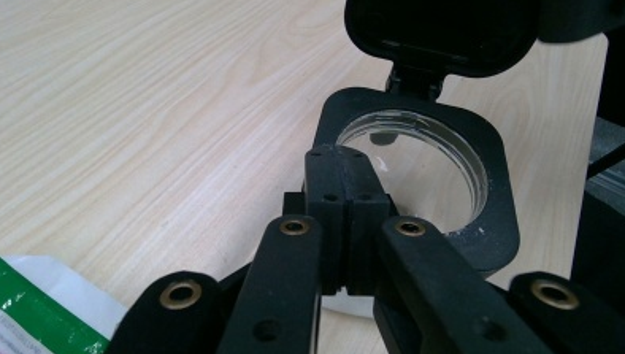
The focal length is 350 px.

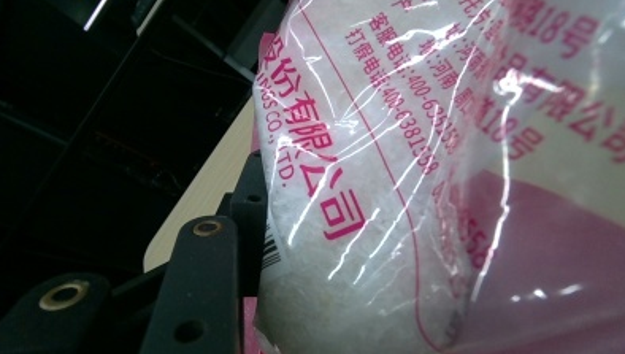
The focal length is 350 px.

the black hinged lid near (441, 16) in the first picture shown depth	13.2 centimetres
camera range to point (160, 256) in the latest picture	47.0 centimetres
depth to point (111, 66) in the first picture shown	26.5 centimetres
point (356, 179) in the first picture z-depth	9.2 centimetres
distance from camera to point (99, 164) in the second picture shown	132.1 centimetres
